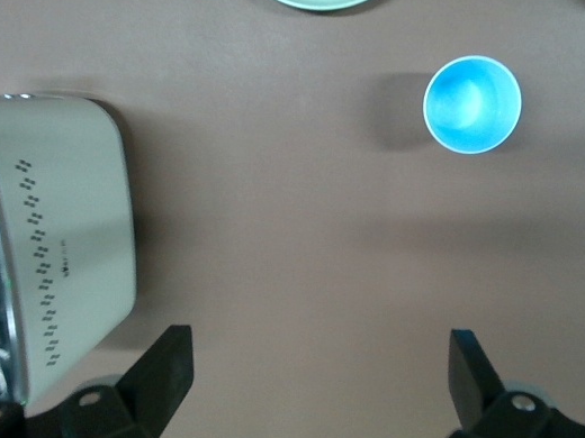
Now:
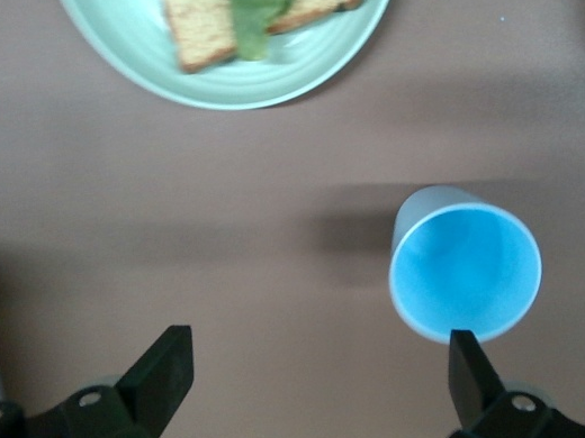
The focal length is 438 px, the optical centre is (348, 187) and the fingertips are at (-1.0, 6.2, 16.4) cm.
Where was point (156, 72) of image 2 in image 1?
out of view
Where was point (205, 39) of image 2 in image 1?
out of view
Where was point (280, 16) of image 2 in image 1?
out of view
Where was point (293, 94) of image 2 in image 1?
[357, 1]
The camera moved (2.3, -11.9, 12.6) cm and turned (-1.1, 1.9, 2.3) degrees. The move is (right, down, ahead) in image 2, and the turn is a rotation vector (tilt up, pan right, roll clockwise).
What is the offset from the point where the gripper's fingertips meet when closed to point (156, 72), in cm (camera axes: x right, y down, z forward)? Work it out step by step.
Same point in image 1: out of view, so can't triangulate
Estimated depth ≈ 26.5 cm
Right of the camera ≈ -11.7 cm
Down from the camera ≈ -7.1 cm
Offset = (right, down, depth) - fingertips = (-11.7, -7.1, 26.5) - (-1.0, 6.2, 16.4) = (-10.7, -13.3, 10.1) cm
Between the fingers? no
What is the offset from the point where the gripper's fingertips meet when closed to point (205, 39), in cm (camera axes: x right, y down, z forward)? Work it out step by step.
Same point in image 1: out of view, so can't triangulate
Estimated depth ≈ 25.3 cm
Right of the camera = (x - centre x) * depth / focal length = (205 - 348) * 25.3 / 438 = -8.3 cm
Down from the camera = (y - centre y) * depth / focal length = (39 - 187) * 25.3 / 438 = -8.5 cm
Offset = (right, down, depth) - fingertips = (-8.3, -8.5, 25.3) - (-1.0, 6.2, 16.4) = (-7.3, -14.7, 8.9) cm
Between the fingers? no
